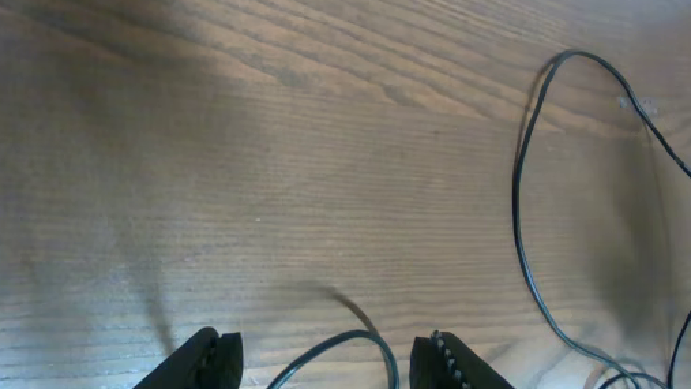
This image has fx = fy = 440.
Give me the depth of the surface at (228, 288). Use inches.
Roughly 10 in from the viewpoint.
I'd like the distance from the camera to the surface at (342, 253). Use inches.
I'd estimate 11 in.
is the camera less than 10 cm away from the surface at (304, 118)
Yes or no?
No.
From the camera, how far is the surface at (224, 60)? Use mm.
About 254 mm from the camera.
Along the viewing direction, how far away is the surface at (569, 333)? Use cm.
Around 40 cm.
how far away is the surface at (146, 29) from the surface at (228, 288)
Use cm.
Close to 15 cm.
